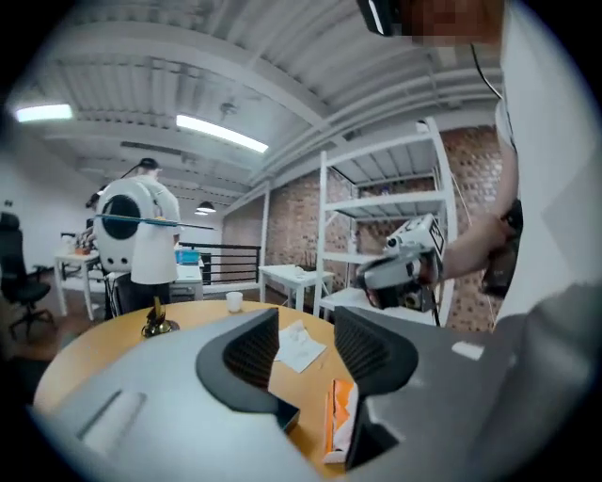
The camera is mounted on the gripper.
distance camera pixel <300, 329>
(A) 54.1 centimetres (B) 100.3 centimetres
Answer: (A) 54.1 centimetres
What distance is pixel <359, 350> from the camera at?
(A) 4.2 centimetres (B) 6.3 centimetres (C) 2.9 centimetres
Answer: (B) 6.3 centimetres
Compare the depth of pixel <244, 326> and pixel <400, 243>. Which is farther?
(A) pixel <244, 326> (B) pixel <400, 243>
Answer: (B) pixel <400, 243>
Pixel <315, 342> or pixel <393, 245>, farther from camera?
(A) pixel <315, 342> (B) pixel <393, 245>
Answer: (A) pixel <315, 342>
